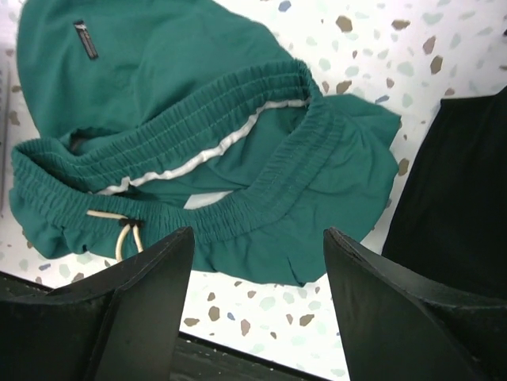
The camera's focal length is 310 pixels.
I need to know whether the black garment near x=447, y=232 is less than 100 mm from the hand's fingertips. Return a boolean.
False
